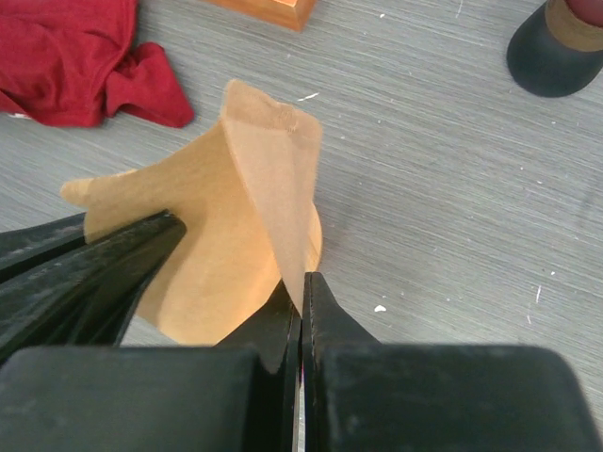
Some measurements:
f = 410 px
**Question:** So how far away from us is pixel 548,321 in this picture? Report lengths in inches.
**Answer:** The depth of pixel 548,321 is 15.1 in.

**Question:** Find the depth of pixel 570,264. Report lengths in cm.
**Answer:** Pixel 570,264 has a depth from the camera of 38.8 cm.

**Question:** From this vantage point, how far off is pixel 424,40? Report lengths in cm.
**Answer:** Measured from the camera, pixel 424,40 is 44.2 cm away.

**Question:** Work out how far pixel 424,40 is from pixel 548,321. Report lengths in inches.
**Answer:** The segment joining pixel 424,40 and pixel 548,321 has a length of 12.5 in.

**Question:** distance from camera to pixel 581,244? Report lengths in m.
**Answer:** In camera coordinates, pixel 581,244 has a depth of 0.389 m.

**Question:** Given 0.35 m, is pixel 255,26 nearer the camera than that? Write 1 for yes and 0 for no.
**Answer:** 0

